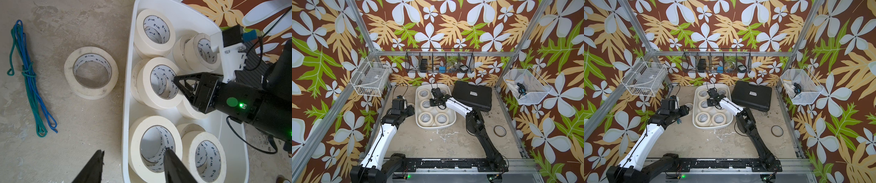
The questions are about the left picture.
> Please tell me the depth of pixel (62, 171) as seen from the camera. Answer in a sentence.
The distance between the lens and pixel (62, 171) is 8.7 in.
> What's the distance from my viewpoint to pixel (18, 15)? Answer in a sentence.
In this image, the depth of pixel (18, 15) is roughly 9.6 in.
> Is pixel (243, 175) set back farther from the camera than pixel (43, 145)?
Yes.
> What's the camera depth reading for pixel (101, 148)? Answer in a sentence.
The range from the camera to pixel (101, 148) is 10.2 in.
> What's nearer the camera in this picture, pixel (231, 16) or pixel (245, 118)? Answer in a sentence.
Of pixel (245, 118) and pixel (231, 16), the one nearer the lens is pixel (245, 118).
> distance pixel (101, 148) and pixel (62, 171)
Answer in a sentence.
Pixel (62, 171) lies at a distance from pixel (101, 148) of about 3.1 in.
